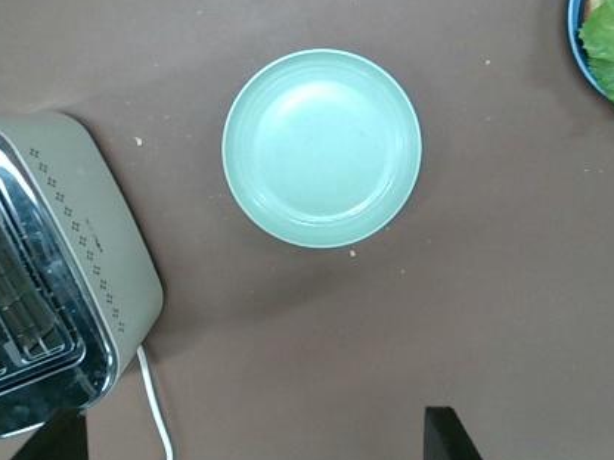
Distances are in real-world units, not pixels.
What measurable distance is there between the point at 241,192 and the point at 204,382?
227 millimetres

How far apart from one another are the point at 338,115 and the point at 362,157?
0.049 meters

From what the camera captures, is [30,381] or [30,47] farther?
[30,47]

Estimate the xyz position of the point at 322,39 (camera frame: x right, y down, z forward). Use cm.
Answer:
(1.5, -19.2, 56.6)

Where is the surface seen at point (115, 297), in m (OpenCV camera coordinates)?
(-0.162, 0.057, 0.484)

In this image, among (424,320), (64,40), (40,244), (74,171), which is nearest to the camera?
(40,244)

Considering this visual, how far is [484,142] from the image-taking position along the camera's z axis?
593 mm

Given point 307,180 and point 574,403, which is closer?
point 307,180

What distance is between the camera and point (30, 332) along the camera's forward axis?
0.445 m

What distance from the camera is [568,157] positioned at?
0.598 m

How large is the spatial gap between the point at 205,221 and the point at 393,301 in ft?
0.726

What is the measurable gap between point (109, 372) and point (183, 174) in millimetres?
223

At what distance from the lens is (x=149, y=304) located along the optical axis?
1.845 feet

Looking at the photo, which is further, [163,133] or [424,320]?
[424,320]

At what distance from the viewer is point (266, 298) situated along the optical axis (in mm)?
630

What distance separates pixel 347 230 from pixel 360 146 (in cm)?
8.8

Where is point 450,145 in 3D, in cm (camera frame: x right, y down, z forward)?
(14.9, -8.9, 59.3)

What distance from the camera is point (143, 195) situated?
0.601 m

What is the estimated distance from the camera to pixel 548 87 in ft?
1.904

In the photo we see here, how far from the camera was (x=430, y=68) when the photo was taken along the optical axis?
0.574 m

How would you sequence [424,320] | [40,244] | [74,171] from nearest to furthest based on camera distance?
[40,244]
[74,171]
[424,320]

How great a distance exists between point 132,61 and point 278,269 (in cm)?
26.4

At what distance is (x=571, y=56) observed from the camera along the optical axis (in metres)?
0.574
